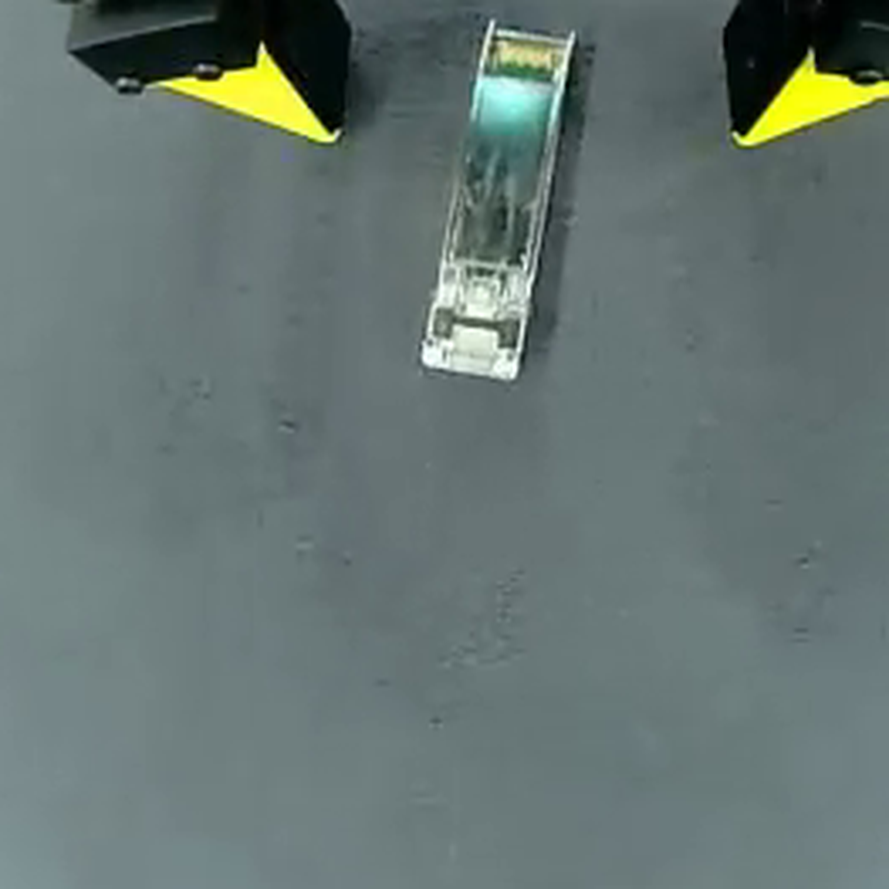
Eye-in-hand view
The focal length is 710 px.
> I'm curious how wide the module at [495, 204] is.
16 millimetres
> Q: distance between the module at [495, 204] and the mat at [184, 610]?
90 millimetres
